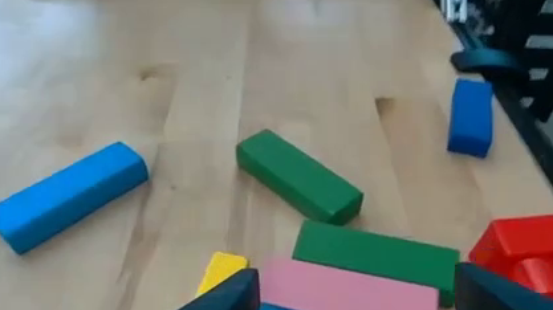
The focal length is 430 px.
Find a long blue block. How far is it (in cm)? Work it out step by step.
Position in the image: (470, 131)
Edge pixels: (451, 115), (491, 120)
Span in the image = √((491 - 451)² + (120 - 115)²) = 40 px
True span ≈ 2.4 cm
Depth = focal length · true span / span in the image = 430 · 2.4 / 40 = 25.8 cm
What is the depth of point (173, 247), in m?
0.207
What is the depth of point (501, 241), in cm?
17.8
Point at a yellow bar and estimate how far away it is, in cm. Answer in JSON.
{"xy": [224, 258], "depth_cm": 17.3}
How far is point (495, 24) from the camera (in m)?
0.517
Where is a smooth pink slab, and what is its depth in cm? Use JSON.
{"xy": [366, 305], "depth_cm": 17.3}
